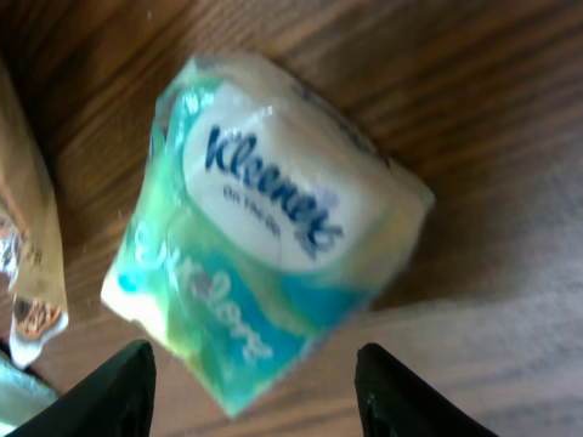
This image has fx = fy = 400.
Seen from the camera, the spot at pixel [295, 162] lies at a depth of 66 millimetres.
The z-distance from the camera to the spot at pixel [417, 151] is 87 millimetres.
Measured point to point, the spot at pixel [221, 95] and the spot at pixel [45, 29] are 73 millimetres apart.
The camera sees the spot at pixel [493, 138] at a depth of 82 millimetres.
In the comparison between the spot at pixel [221, 95] and the spot at pixel [45, 29], the closer to the camera is the spot at pixel [221, 95].
Along the camera's viewing axis, the spot at pixel [430, 94] is 81 millimetres out.
In the real scene, the spot at pixel [493, 138] and the spot at pixel [11, 40] are separated by 131 millimetres, point to point.
Seen from the camera, the spot at pixel [11, 40] lies at a depth of 108 millimetres.
